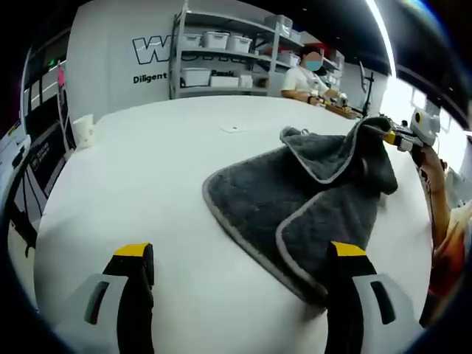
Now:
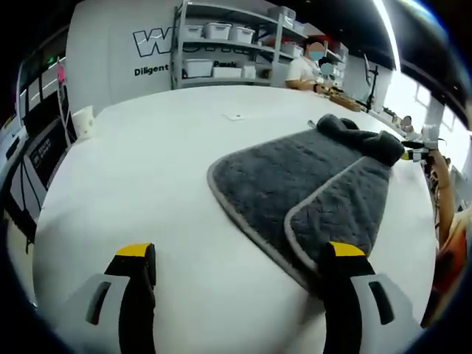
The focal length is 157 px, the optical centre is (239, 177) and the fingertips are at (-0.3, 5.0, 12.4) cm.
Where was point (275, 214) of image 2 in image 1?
[267, 226]
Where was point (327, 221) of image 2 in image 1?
[318, 232]
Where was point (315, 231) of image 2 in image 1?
[305, 241]
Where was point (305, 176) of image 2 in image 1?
[297, 189]
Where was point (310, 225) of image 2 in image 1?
[301, 236]
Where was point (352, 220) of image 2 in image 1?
[342, 230]
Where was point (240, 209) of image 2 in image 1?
[234, 221]
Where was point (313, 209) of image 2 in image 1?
[303, 220]
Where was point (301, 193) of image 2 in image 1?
[292, 205]
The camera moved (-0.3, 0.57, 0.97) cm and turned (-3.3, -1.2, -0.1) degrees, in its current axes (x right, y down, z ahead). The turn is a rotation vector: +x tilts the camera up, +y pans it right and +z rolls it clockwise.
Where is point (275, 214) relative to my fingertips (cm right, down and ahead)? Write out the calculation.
In image 1: (267, 226)
Lens distortion: small
Corrected for the turn = (267, 226) rotated by (3.3, 1.2, 0.1) degrees = (270, 216)
Shift in x = 270 - 275 = -5 px, too small to triangulate
Depth ≈ 14.6 cm
Right of the camera ≈ 3.5 cm
Down from the camera ≈ 3.6 cm
From the fingertips = (right, down, depth) - fingertips = (3.5, 3.6, 14.6) - (-0.3, 5.0, 12.4) = (3.8, -1.4, 2.2) cm
If I closed now, would that point be between the fingertips? no
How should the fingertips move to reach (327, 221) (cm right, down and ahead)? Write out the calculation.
In image 1: (318, 232)
Lens distortion: too large to triangulate
Depth ≈ 14.0 cm
Right of the camera ≈ 9.2 cm
Down from the camera ≈ 4.6 cm
From the fingertips = (right, down, depth) - fingertips = (9.2, 4.6, 14.0) - (-0.3, 5.0, 12.4) = (9.5, -0.4, 1.6) cm
If I closed now, would that point be between the fingertips? no
